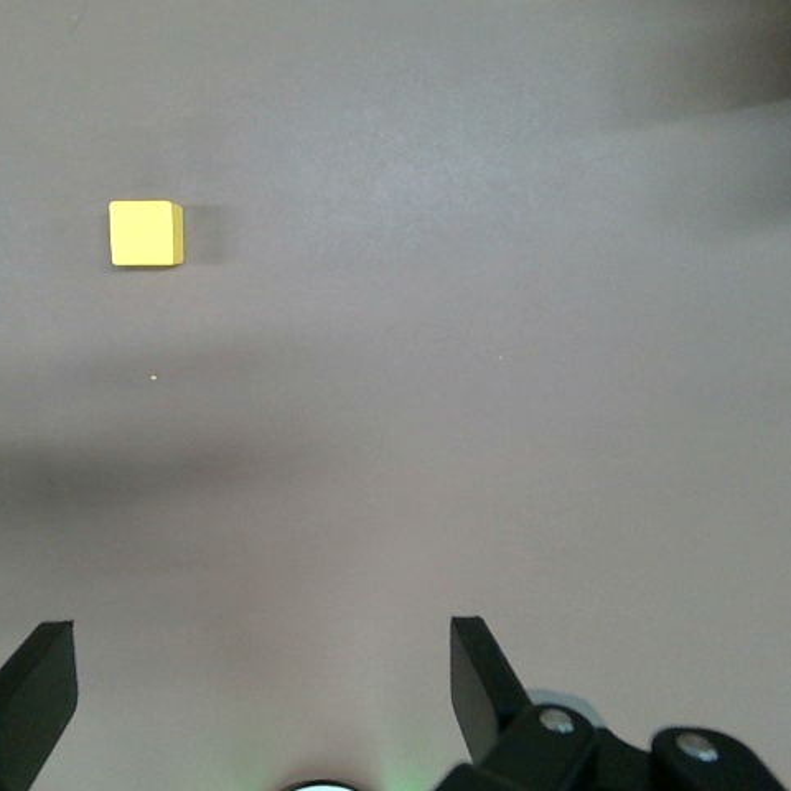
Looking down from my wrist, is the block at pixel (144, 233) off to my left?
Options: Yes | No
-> Yes
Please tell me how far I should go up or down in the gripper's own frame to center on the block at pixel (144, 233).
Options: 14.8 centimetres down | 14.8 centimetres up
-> 14.8 centimetres up
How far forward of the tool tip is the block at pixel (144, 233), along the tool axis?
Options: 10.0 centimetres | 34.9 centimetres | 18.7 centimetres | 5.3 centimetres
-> 34.9 centimetres
